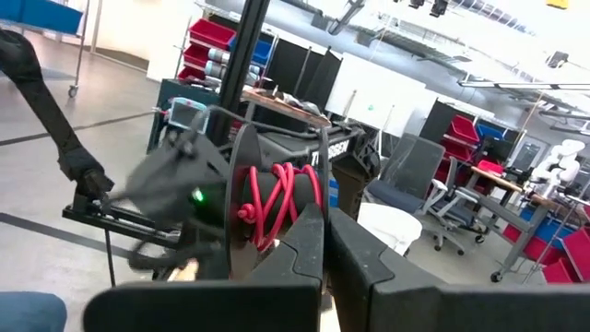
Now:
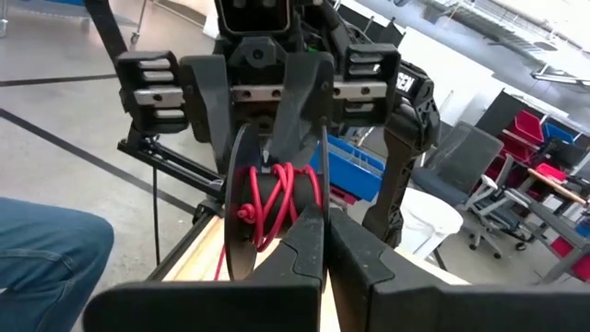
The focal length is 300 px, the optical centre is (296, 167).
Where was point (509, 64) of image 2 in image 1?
[438, 75]
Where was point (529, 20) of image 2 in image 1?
[446, 37]
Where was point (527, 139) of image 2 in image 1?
[465, 140]
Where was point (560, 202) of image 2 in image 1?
[503, 193]
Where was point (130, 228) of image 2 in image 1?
[85, 294]
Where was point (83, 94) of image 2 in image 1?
[18, 157]
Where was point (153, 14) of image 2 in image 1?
[91, 64]
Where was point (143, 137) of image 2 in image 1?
[90, 201]
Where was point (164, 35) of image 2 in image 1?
[105, 85]
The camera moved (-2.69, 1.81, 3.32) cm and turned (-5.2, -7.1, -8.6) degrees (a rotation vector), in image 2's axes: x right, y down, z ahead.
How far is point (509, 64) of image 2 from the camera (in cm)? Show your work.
Match in image 1: (438, 75)
Lens distortion: small
Without the rotation = (438, 75) rotated by (5.2, 7.1, 8.6) degrees = (508, 64)
Parallax in x = 508 - 509 = -1 px, too small to triangulate
Estimated depth ≈ 475.1 cm
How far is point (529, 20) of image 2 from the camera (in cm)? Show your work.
Match in image 1: (446, 37)
Lens distortion: small
Without the rotation = (446, 37) rotated by (5.2, 7.1, 8.6) degrees = (527, 22)
Parallax in x = 527 - 529 = -2 px, too small to triangulate
Estimated depth ≈ 431.0 cm
